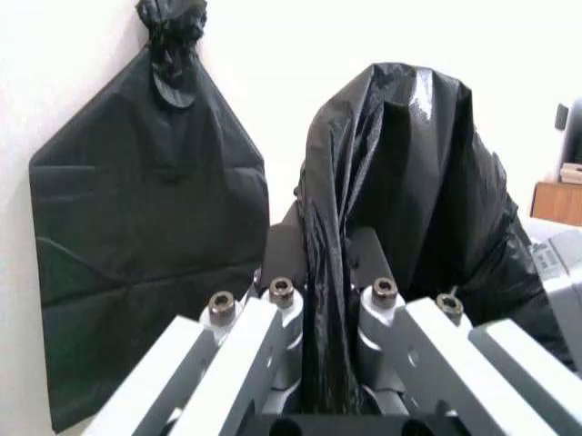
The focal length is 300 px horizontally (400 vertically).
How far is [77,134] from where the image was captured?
13.59 inches

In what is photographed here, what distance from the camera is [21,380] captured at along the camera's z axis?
0.354 m

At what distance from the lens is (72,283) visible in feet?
1.161

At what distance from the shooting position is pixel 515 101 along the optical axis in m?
1.143

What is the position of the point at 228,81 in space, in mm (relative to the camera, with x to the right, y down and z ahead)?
(-96, -161, 461)

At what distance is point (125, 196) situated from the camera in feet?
1.248

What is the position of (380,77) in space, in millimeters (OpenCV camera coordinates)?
(43, -50, 141)

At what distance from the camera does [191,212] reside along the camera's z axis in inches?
17.04

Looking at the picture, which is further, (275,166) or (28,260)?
(275,166)

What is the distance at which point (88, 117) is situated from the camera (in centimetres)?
35.0

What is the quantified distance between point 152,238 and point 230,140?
0.512 feet

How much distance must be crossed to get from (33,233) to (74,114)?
11.4 cm

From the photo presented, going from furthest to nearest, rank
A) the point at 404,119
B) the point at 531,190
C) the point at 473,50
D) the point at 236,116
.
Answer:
1. the point at 531,190
2. the point at 473,50
3. the point at 236,116
4. the point at 404,119

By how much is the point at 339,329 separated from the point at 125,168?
1.204 feet

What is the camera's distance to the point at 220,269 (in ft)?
1.530

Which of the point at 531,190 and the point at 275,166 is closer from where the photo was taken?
the point at 275,166

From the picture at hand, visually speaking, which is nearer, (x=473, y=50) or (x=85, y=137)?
(x=85, y=137)

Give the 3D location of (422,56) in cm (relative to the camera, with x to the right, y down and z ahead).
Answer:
(33.1, -30.6, 74.4)

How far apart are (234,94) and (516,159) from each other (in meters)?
1.290

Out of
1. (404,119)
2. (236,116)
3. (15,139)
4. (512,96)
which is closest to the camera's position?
(404,119)

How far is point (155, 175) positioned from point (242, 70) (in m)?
0.184

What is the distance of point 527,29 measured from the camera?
3.718 ft

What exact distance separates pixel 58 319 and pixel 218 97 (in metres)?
0.294
